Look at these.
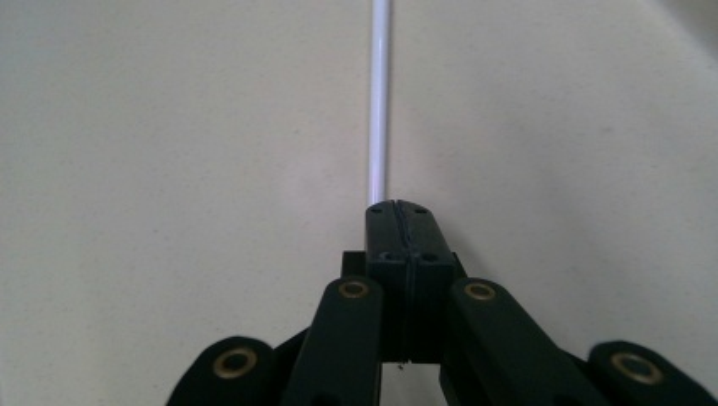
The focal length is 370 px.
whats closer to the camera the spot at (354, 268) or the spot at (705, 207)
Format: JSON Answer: {"result": "spot at (354, 268)"}
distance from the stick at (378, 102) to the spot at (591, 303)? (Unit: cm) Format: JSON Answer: {"result_cm": 9.1}
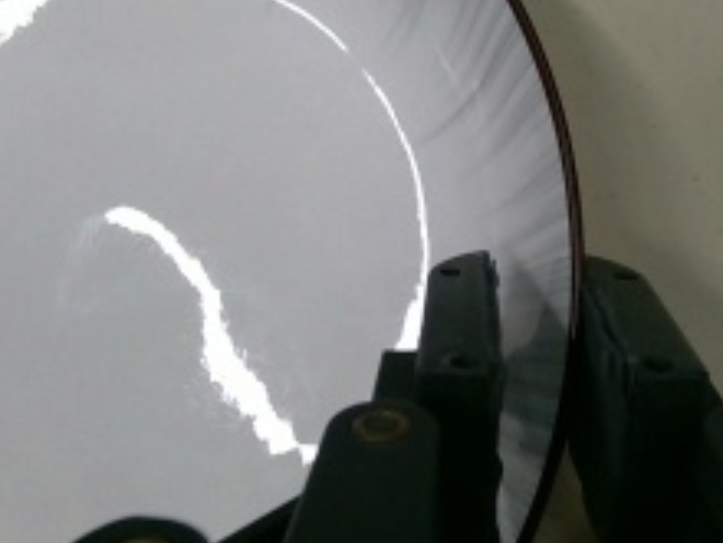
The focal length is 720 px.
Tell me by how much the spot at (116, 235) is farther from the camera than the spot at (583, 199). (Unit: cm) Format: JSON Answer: {"result_cm": 2.1}
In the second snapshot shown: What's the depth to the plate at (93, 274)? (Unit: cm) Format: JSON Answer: {"result_cm": 14.8}
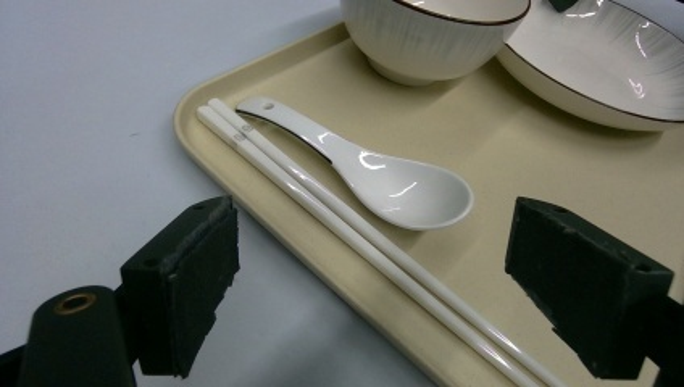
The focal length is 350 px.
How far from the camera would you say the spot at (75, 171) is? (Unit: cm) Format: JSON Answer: {"result_cm": 16.6}
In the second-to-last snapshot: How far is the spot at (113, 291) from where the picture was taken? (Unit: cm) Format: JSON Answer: {"result_cm": 15.0}
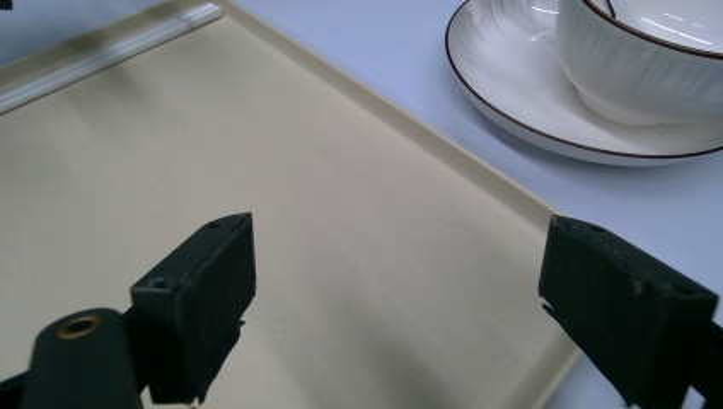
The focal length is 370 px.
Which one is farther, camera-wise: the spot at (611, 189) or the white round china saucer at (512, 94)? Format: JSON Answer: {"result": "white round china saucer at (512, 94)"}
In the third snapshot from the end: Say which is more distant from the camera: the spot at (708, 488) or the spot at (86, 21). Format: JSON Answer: {"result": "spot at (86, 21)"}
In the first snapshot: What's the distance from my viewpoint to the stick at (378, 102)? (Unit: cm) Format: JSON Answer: {"result_cm": 12.9}
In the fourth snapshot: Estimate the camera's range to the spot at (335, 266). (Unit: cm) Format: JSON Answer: {"result_cm": 17.8}
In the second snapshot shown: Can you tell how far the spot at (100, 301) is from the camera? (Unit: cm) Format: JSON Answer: {"result_cm": 15.2}
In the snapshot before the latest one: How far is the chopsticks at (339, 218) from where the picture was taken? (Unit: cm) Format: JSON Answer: {"result_cm": 17.1}
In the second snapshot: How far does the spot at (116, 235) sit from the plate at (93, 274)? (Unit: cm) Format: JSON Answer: {"result_cm": 0.9}
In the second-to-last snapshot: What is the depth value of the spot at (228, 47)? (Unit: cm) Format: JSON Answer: {"result_cm": 24.0}
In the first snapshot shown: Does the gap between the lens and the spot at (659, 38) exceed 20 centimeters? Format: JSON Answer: {"result": false}
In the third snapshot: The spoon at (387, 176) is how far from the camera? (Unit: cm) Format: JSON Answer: {"result_cm": 17.9}
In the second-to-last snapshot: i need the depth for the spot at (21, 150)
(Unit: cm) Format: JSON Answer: {"result_cm": 16.8}
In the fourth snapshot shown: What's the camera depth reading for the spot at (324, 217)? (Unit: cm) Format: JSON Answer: {"result_cm": 19.4}
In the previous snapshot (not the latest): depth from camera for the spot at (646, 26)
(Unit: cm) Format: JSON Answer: {"result_cm": 30.7}
